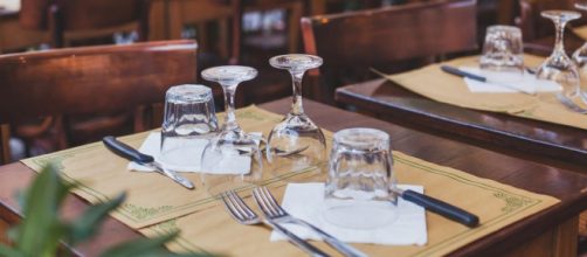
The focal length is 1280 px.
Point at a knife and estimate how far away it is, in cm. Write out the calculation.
Pixel: (144, 160)
Edges: (102, 139), (194, 187)
Size in the image = sqrt((194 - 102)**2 + (187 - 139)**2) = 104 px
Physical size ~ 13.8 cm
Depth = focal length * physical size / size in the image = 1280 * 13.8 / 104 = 169.8 cm
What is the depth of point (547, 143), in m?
1.754
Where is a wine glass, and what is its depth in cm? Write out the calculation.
Pixel: (232, 141)
Edges: (229, 189), (230, 66)
Size in the image = sqrt((230 - 229)**2 + (189 - 66)**2) = 123 px
Physical size ~ 15.6 cm
Depth = focal length * physical size / size in the image = 1280 * 15.6 / 123 = 162.3 cm
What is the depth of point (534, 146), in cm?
176.6
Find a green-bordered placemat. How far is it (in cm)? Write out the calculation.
Pixel: (139, 183)
Edges: (27, 165), (329, 139)
Size in the image = sqrt((329 - 27)**2 + (165 - 139)**2) = 303 px
Physical size ~ 37.5 cm
Depth = focal length * physical size / size in the image = 1280 * 37.5 / 303 = 158.4 cm
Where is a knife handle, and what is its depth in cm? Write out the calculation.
Pixel: (442, 208)
Edges: (404, 193), (478, 223)
Size in the image = sqrt((478 - 404)**2 + (223 - 193)**2) = 80 px
Physical size ~ 9.3 cm
Depth = focal length * physical size / size in the image = 1280 * 9.3 / 80 = 148.8 cm
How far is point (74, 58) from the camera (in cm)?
192.9
